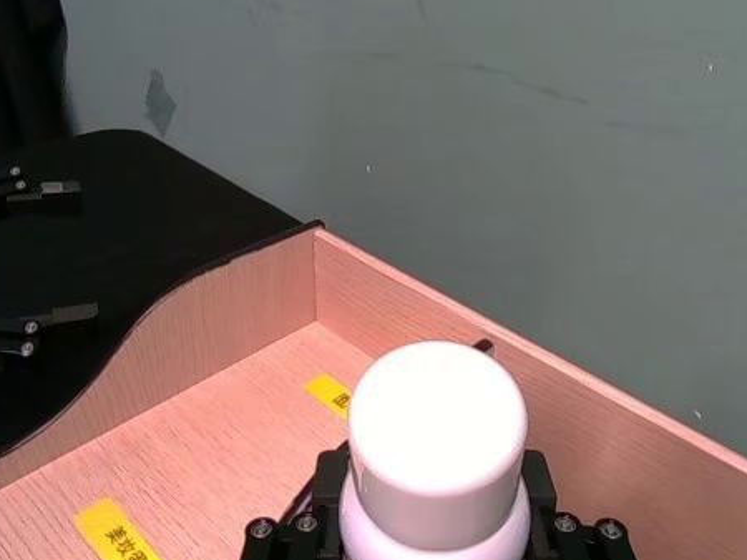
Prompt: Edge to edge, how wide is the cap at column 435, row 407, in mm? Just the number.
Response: 31

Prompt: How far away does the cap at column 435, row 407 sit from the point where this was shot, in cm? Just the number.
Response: 12.3

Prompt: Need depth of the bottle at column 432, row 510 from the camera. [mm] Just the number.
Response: 114

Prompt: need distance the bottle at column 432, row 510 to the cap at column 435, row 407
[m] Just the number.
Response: 0.018

